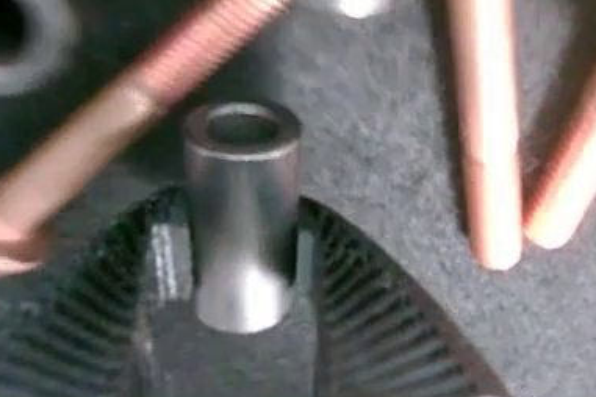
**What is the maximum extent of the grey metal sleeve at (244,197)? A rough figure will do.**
4cm

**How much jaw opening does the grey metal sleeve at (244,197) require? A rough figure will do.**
2cm

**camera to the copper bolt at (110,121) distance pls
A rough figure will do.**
13cm

